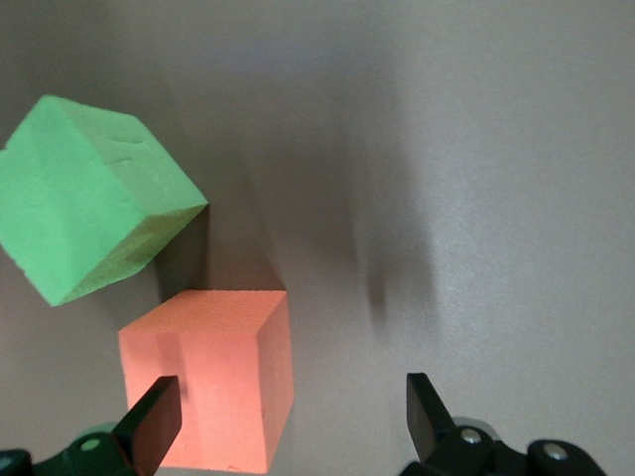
Prompt: Measuring distance in pixels from the image's bottom edge, which of the green block at (95, 197) or the orange block at (223, 341) is farther?
Response: The green block

Prompt: Approaching the green block at (95, 197) to sweep it over to the orange block at (223, 341): come at it from the right or left, in camera terms?
Response: Left

Prompt: In a swap of the green block at (95, 197) and the orange block at (223, 341), is the orange block at (223, 341)'s trip across the image toward the left or right?
Response: Left

Prompt: If each object's y is its pixel distance from the top edge of the image, which is nearer zero, the orange block at (223, 341) or the green block at (95, 197)?
Response: The green block

